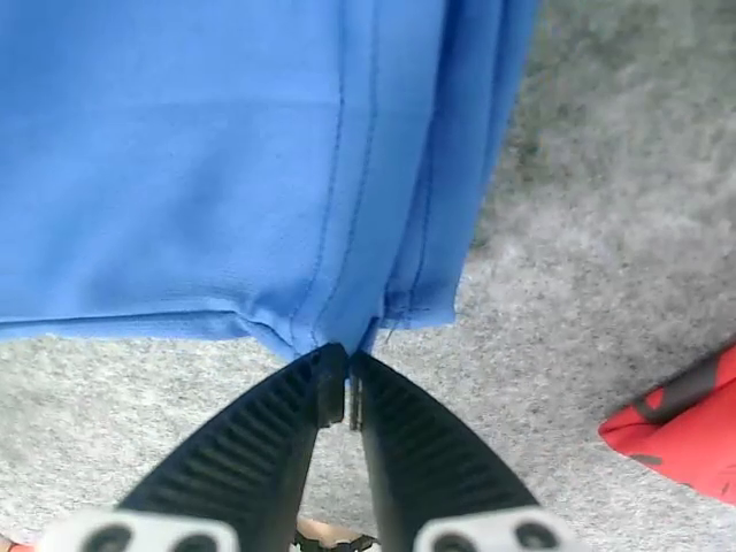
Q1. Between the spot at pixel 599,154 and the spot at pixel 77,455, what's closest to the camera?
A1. Looks like the spot at pixel 599,154.

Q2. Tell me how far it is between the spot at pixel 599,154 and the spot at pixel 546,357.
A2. About 72 mm apart.

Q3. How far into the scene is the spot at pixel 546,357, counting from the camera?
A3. Around 168 mm.

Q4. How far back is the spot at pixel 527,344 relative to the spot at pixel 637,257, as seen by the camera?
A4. Roughly 24 mm.

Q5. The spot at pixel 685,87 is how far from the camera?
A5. Roughly 111 mm.

